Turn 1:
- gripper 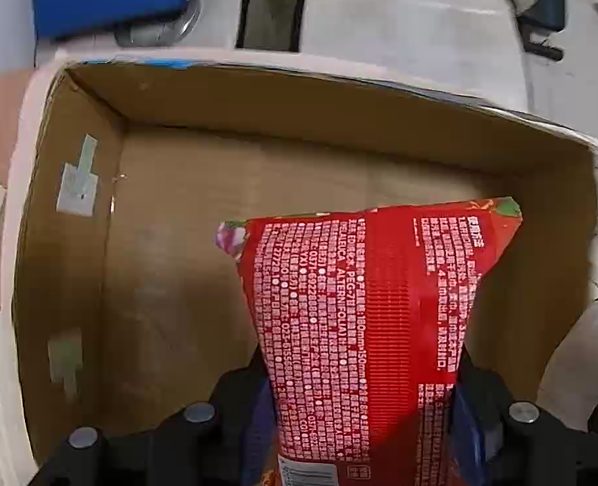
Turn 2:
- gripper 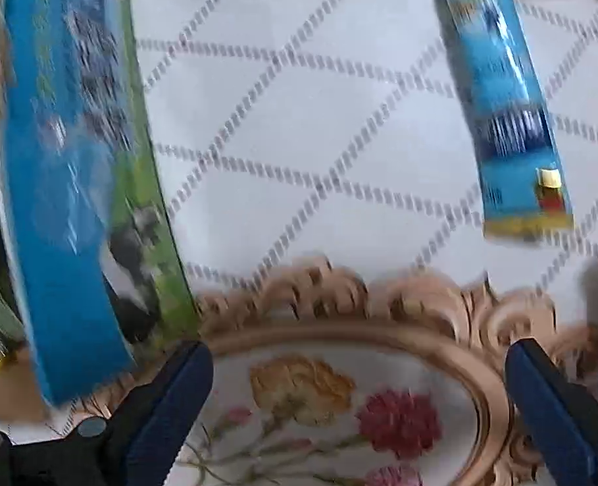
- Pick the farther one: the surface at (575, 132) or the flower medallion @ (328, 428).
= flower medallion @ (328, 428)
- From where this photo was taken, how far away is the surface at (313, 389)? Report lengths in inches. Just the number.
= 7.8
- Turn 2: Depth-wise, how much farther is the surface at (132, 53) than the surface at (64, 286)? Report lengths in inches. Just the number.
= 3.0
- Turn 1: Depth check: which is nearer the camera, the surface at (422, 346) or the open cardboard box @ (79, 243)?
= surface at (422, 346)
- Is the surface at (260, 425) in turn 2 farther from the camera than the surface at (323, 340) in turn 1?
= yes
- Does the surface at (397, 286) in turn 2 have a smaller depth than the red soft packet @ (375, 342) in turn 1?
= no
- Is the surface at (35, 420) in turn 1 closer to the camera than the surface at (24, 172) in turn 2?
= no
